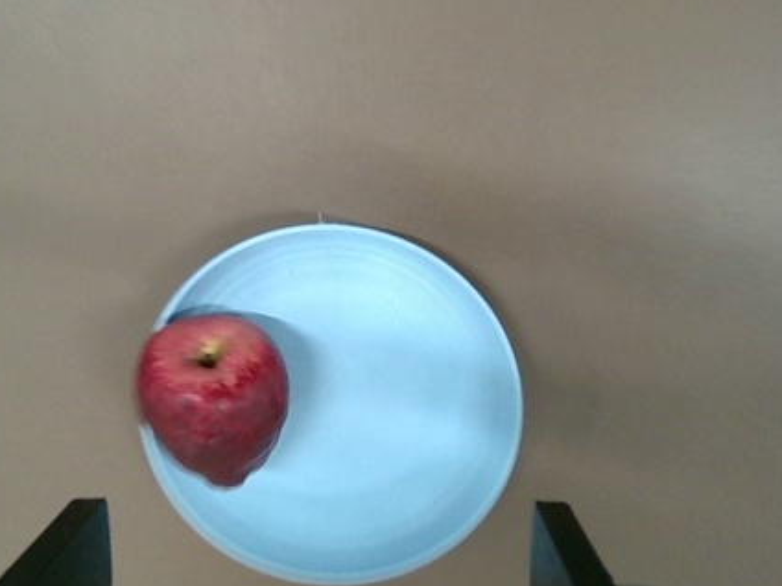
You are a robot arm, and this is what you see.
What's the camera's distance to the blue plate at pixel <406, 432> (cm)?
39.3 centimeters.

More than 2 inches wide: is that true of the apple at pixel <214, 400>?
Yes.

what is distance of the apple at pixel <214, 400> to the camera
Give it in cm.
32.8 centimeters.

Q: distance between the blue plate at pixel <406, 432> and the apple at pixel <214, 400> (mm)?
116 millimeters.

